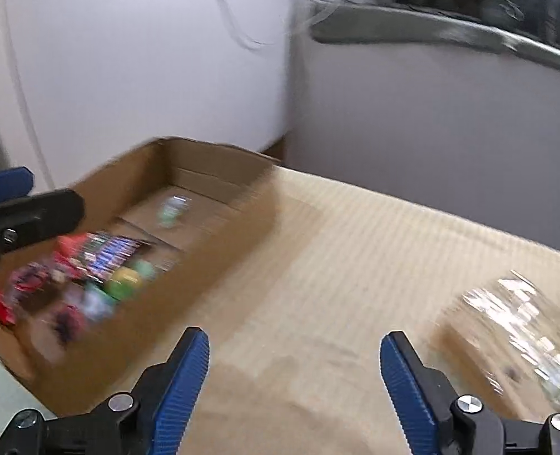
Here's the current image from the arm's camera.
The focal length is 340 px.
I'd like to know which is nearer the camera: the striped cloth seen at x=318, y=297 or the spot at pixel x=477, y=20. striped cloth seen at x=318, y=297
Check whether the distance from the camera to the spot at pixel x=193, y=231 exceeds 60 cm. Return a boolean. False
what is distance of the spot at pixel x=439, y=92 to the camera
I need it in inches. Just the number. 25
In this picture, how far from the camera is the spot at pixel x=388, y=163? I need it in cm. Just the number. 78
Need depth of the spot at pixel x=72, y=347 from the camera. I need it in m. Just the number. 0.15
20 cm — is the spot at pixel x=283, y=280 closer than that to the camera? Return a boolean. False
